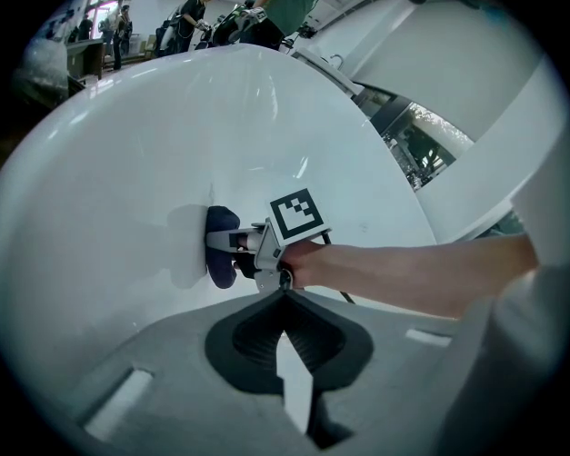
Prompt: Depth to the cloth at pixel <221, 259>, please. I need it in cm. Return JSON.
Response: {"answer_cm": 21.3}

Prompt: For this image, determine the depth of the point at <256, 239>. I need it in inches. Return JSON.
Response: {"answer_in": 7.2}

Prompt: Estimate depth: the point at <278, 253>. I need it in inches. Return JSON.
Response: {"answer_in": 6.2}

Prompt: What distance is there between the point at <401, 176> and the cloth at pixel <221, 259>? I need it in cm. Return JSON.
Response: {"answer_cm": 62.7}

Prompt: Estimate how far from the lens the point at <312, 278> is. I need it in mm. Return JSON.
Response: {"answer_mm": 174}

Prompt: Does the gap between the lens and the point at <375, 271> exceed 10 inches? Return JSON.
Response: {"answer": false}

